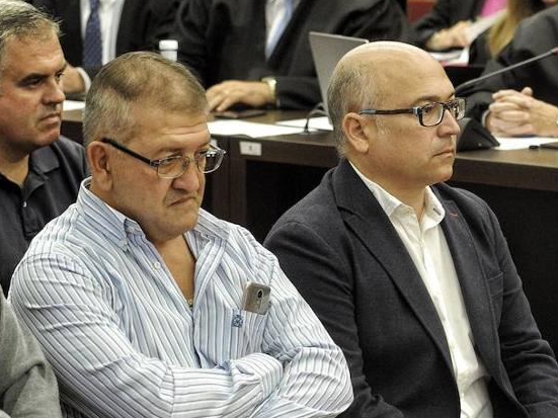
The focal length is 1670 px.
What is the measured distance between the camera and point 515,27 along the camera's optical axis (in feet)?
15.1

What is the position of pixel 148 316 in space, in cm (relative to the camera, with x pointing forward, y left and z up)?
(217, 17, -14)

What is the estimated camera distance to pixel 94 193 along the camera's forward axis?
2.25 m

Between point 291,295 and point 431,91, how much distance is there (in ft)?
1.43

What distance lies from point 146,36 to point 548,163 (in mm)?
1906

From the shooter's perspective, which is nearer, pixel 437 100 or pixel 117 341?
pixel 117 341

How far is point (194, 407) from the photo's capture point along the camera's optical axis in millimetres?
2072

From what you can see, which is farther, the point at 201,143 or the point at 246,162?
the point at 246,162

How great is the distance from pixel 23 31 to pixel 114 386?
3.04ft

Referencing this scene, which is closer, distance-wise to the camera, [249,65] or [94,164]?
[94,164]

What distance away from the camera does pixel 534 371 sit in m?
2.62

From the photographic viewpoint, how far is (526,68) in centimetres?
415

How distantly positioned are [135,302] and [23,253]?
58 cm

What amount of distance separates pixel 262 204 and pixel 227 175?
0.12 meters

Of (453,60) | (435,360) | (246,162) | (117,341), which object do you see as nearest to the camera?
(117,341)

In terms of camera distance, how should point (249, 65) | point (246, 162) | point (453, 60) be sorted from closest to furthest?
1. point (246, 162)
2. point (249, 65)
3. point (453, 60)

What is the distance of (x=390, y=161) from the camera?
2528mm

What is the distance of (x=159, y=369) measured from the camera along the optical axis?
2.08 meters

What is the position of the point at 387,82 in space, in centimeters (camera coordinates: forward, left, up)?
(254, -16, 19)

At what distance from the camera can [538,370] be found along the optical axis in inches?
103

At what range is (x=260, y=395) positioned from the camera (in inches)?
84.6

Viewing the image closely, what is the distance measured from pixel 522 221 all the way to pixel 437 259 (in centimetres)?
111

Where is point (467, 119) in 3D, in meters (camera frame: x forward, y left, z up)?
(3.61, -0.41, 0.19)
